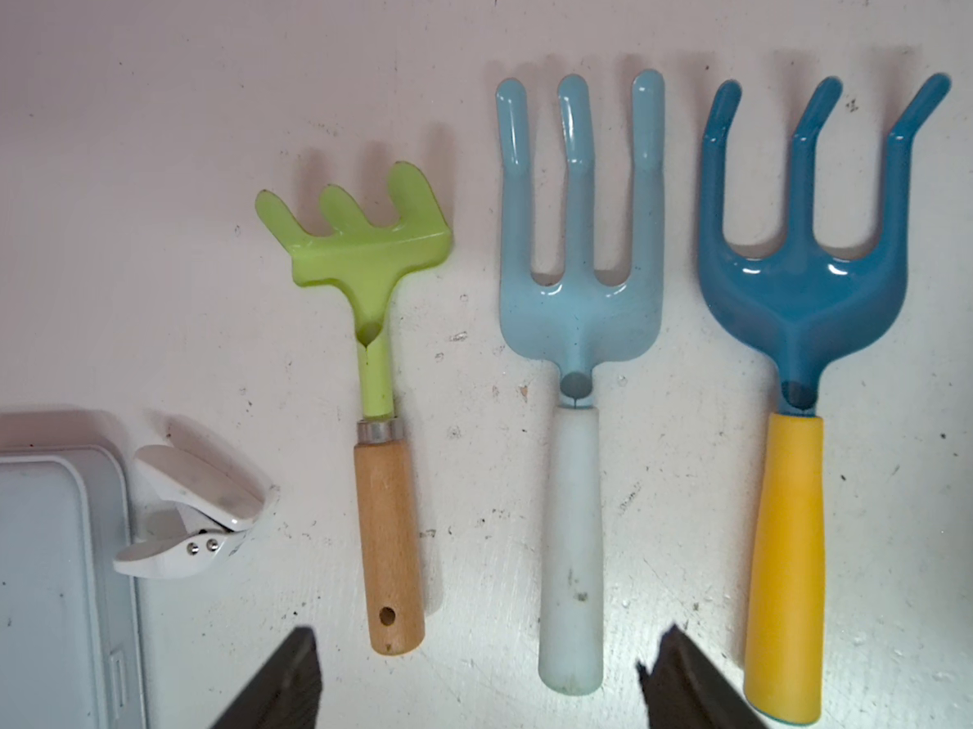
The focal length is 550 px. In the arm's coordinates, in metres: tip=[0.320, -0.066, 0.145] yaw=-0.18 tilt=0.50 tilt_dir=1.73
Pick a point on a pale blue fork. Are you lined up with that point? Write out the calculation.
Pale blue fork: pixel (574, 548)
Spot straight below the gripper: (539, 482)
Gap right in the picture ≈ 0.015 m
Gap up in the picture ≈ -0.019 m
Picture right, in the arm's axes = (cos(yaw), sin(yaw)) = (cos(-0.18), sin(-0.18)) = (0.984, -0.179)
Picture up, in the arm's axes = (-sin(yaw), cos(yaw)) = (0.179, 0.984)
Move = gap right × picture right + gap up × picture up = 0.015 × (0.984, -0.179) + (-0.019) × (0.179, 0.984) = (0.011, -0.021) m
Goal = tip + move = (0.320, -0.066) + (0.011, -0.021) = (0.331, -0.087) m
Length of the move = √(0.011² + (-0.021)²) = 0.024 m
Lined up (within 0.02 m)? 0.024 ≥ 0.02, so no
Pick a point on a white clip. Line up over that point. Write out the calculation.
White clip: pixel (195, 515)
Spot straight below the gripper: (539, 482)
Gap right in the picture ≈ -0.146 m
Gap up in the picture ≈ -0.014 m
Picture right, in the arm's axes = (cos(yaw), sin(yaw)) = (cos(-0.18), sin(-0.18)) = (0.984, -0.179)
Picture up, in the arm's axes = (-sin(yaw), cos(yaw)) = (0.179, 0.984)
Move = gap right × picture right + gap up × picture up = -0.146 × (0.984, -0.179) + (-0.014) × (0.179, 0.984) = (-0.146, 0.012) m
Goal = tip + move = (0.320, -0.066) + (-0.146, 0.012) = (0.174, -0.054) m
Length of the move = √((-0.146)² + 0.012²) = 0.146 m
Already lined up (within 0.02 m)? 0.146 ≥ 0.02, so no
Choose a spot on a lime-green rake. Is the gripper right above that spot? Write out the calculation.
Lime-green rake: pixel (386, 532)
Spot straight below the gripper: (539, 482)
Gap right in the picture ≈ -0.059 m
Gap up in the picture ≈ -0.016 m
Picture right, in the arm's axes = (cos(yaw), sin(yaw)) = (cos(-0.18), sin(-0.18)) = (0.984, -0.179)
Picture up, in the arm's axes = (-sin(yaw), cos(yaw)) = (0.179, 0.984)
Move = gap right × picture right + gap up × picture up = -0.059 × (0.984, -0.179) + (-0.016) × (0.179, 0.984) = (-0.061, -0.005) m
Goal = tip + move = (0.320, -0.066) + (-0.061, -0.005) = (0.259, -0.071) m
Length of the move = √((-0.061)² + (-0.005)²) = 0.061 m
Lined up (within 0.02 m)? 0.061 ≥ 0.02, so no
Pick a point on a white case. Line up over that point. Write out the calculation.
White case: pixel (34, 632)
Spot straight below the gripper: (539, 482)
Gap right in the picture ≈ -0.222 m
Gap up in the picture ≈ -0.065 m
Picture right, in the arm's axes = (cos(yaw), sin(yaw)) = (cos(-0.18), sin(-0.18)) = (0.984, -0.179)
Picture up, in the arm's axes = (-sin(yaw), cos(yaw)) = (0.179, 0.984)
Move = gap right × picture right + gap up × picture up = -0.222 × (0.984, -0.179) + (-0.065) × (0.179, 0.984) = (-0.230, -0.024) m
Goal = tip + move = (0.320, -0.066) + (-0.230, -0.024) = (0.090, -0.090) m
Length of the move = √((-0.230)² + (-0.024)²) = 0.231 m
Already lined up (within 0.02 m)? 0.231 ≥ 0.02, so no
